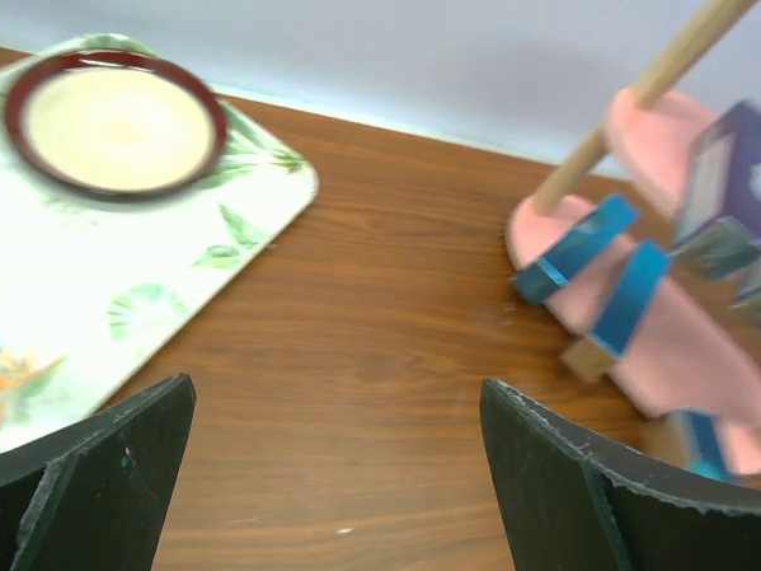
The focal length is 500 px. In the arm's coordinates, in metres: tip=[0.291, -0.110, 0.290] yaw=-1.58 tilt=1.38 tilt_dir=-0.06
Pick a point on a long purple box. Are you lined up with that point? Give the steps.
Long purple box: pixel (717, 240)
Where the gripper would land, going straight down: (249, 517)
Gap right in the image ≈ 0.286 m
Gap up in the image ≈ 0.161 m
Image right, in the arm's axes = (cos(yaw), sin(yaw)) = (cos(-1.58), sin(-1.58)) = (-0.009, -1.000)
Image up, in the arm's axes = (-sin(yaw), cos(yaw)) = (1.000, -0.009)
Move = gap right * image right + gap up * image up = 0.286 * (-0.009, -1.000) + 0.161 * (1.000, -0.009) = (0.158, -0.287) m
New position = tip + move = (0.291, -0.110) + (0.158, -0.287) = (0.449, -0.397) m
Distance to move = sqrt(0.158^2 + (-0.287)^2) = 0.328 m
Lined up (within 0.02 m)? 0.328 >= 0.02, so no
